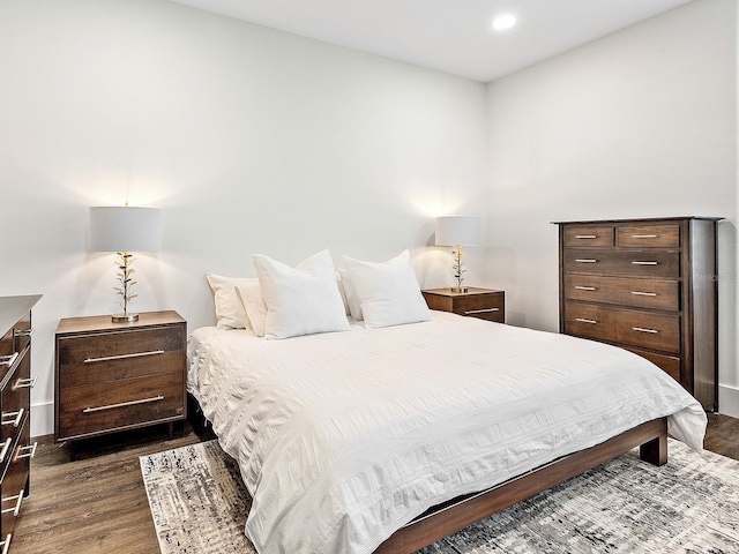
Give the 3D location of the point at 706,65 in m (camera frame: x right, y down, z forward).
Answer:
(2.28, -1.43, 3.10)

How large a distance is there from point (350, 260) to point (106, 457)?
1.91 m

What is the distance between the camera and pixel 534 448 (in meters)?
1.74

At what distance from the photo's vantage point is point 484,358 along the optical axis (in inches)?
85.0

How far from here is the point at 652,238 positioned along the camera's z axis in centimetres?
300

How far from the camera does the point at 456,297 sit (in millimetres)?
3850

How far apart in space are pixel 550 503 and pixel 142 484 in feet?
6.22

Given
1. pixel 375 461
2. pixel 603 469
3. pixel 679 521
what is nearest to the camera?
pixel 375 461

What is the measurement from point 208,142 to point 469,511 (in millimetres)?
2843

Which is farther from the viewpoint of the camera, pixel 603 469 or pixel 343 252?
pixel 343 252

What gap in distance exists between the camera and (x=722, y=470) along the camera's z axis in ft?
7.45

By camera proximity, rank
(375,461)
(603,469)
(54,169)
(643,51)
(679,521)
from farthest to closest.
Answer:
(643,51)
(54,169)
(603,469)
(679,521)
(375,461)

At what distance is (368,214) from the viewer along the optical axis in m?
3.99

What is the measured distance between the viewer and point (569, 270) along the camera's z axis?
3568 mm

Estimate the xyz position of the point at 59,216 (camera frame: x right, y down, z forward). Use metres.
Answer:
(-1.90, -0.37, 2.80)

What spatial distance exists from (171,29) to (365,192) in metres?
1.83

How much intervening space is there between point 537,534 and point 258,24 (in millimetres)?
3625

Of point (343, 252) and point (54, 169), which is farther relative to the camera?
point (343, 252)

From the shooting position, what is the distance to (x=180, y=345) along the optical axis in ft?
8.85

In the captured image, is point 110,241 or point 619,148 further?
point 619,148

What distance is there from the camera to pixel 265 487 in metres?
1.49

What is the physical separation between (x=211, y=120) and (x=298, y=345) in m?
1.82

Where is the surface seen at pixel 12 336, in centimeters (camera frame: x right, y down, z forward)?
(-120, 20, 154)
